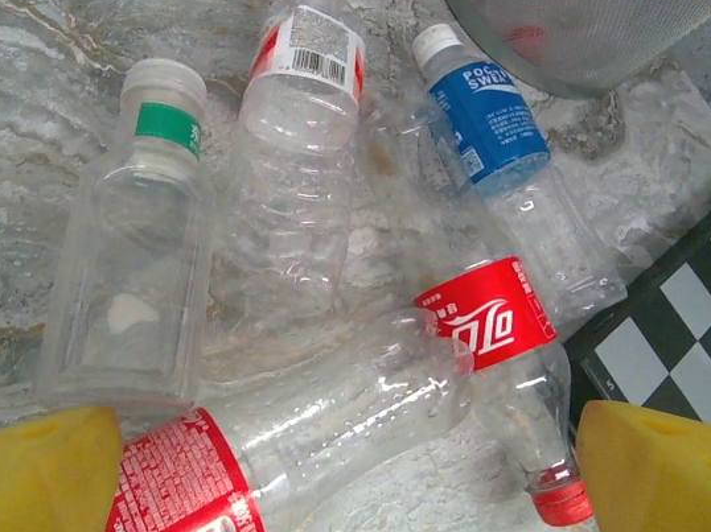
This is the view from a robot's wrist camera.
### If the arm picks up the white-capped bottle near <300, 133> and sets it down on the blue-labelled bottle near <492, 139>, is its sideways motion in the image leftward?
no

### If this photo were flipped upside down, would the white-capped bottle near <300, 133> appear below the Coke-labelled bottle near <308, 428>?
yes

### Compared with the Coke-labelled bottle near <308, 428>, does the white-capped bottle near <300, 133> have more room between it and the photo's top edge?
no

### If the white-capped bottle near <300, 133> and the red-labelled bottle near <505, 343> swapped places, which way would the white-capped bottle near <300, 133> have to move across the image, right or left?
right

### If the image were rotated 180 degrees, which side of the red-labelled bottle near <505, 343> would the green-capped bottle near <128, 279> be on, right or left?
right

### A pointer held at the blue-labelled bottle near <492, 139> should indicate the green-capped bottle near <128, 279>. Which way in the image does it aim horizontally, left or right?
left

